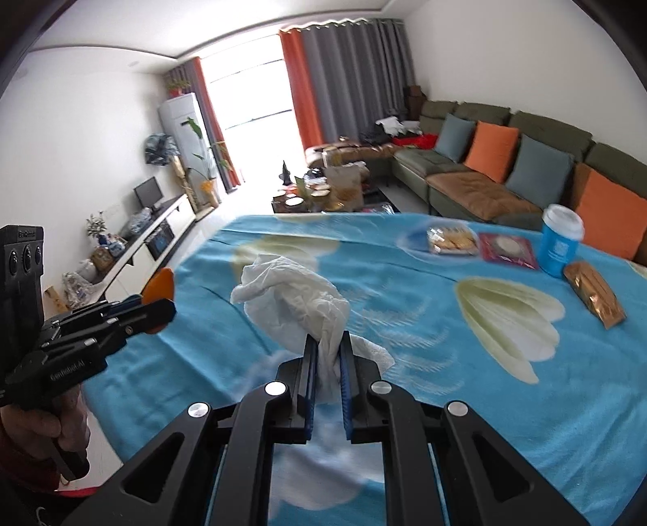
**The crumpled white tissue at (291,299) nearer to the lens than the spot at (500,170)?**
yep

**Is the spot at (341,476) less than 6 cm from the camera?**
nope

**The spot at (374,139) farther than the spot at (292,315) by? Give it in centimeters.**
about 238 cm

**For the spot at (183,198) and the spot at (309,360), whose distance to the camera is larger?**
the spot at (183,198)

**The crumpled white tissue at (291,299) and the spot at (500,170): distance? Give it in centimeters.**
about 178 cm

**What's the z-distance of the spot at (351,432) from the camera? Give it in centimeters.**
about 6 cm

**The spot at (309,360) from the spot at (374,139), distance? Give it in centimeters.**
about 285 cm

